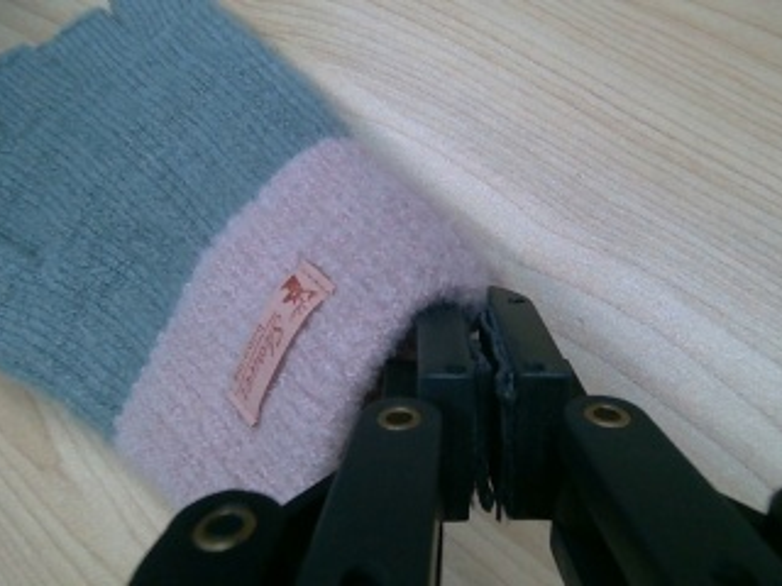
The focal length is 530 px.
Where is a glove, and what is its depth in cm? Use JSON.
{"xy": [152, 172], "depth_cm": 14.2}
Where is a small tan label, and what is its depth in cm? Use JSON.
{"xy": [309, 286], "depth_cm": 10.7}
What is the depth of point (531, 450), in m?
0.077
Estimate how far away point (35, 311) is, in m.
0.121
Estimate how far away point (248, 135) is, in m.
0.144
